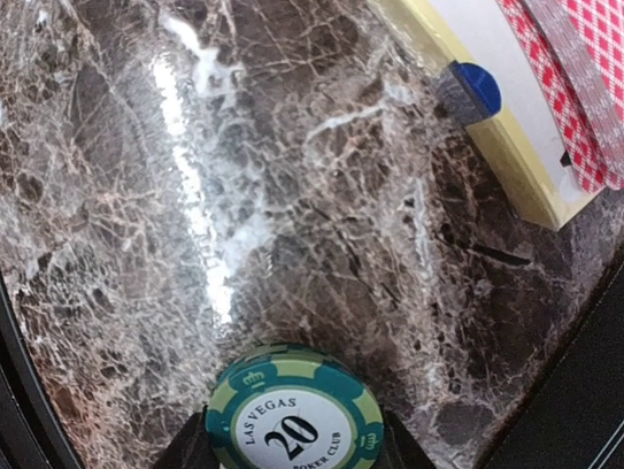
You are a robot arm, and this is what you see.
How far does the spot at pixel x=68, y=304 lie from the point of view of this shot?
Around 9.8 centimeters.
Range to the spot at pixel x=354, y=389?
Around 7.6 centimeters.
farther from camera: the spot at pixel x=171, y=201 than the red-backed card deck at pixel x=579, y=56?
Yes.
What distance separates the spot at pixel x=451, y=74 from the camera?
Around 7.0 centimeters.
